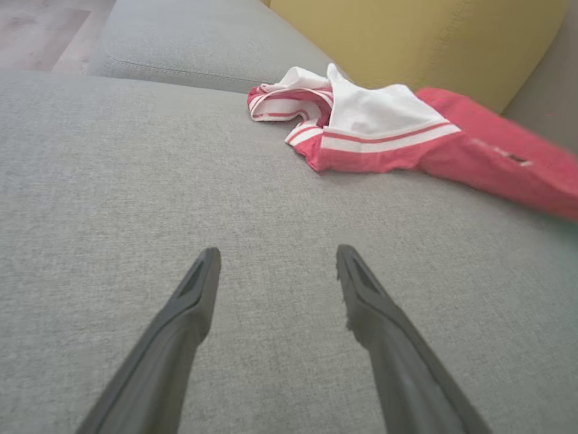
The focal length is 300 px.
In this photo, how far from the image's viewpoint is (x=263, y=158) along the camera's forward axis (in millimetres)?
254

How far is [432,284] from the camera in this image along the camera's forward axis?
8.00 inches

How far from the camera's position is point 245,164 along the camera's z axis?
0.785ft

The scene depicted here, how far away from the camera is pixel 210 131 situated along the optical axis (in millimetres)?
268

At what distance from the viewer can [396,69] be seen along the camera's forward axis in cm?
65.0

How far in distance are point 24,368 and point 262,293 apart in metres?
0.108

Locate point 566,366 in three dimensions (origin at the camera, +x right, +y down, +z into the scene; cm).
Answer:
(19.1, 10.2, 19.5)

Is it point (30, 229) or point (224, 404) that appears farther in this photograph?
point (30, 229)

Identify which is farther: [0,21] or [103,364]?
[0,21]

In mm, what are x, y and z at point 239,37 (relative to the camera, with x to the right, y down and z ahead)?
(-102, -372, 615)

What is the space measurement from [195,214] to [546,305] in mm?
272

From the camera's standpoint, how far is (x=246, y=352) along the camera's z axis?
0.138 metres

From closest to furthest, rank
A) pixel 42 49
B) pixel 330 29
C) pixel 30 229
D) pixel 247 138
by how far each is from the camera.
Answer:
pixel 30 229
pixel 247 138
pixel 330 29
pixel 42 49

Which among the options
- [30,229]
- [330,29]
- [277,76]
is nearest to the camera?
[30,229]

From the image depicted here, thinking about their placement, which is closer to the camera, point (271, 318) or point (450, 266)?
point (271, 318)

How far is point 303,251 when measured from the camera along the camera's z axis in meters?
0.189

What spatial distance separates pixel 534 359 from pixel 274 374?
0.584ft

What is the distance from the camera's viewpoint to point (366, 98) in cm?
27.0

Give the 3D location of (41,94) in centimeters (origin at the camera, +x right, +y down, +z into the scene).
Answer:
(-22.2, -11.1, 25.3)

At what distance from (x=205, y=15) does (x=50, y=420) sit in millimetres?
799

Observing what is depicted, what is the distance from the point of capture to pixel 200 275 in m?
0.089

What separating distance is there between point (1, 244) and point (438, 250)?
10.89 inches

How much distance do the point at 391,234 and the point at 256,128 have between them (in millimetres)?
164
